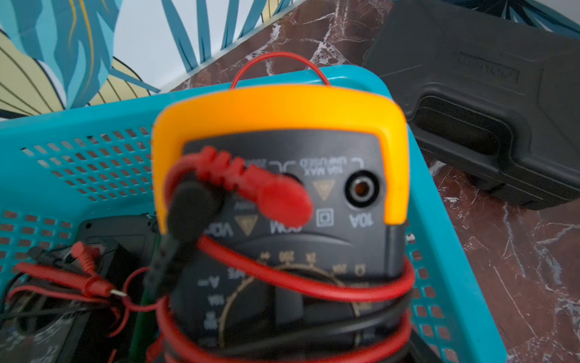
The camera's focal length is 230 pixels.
**nearer the camera? the point at (x=361, y=7) or the point at (x=506, y=312)**
point at (x=506, y=312)

**Between the point at (x=144, y=195) and the point at (x=549, y=4), what's closest to the camera?**
point at (x=144, y=195)

**Along the viewing direction, how far away is the point at (x=90, y=75) (cm)?**
28.9

**What depth would a depth sensor at the camera report for the point at (x=81, y=11) (cm)?**
25.2

**Estimate the distance between the camera and the point at (x=284, y=5). Measure in cm.**
42.2

**how far away is the point at (x=549, y=4) from the point at (x=144, y=195)
Measure in cm.**
55.6

**Estimate how far the point at (x=361, y=7) lies from the point at (x=284, y=5) in the physical scene. Measure in cm.**
13.8

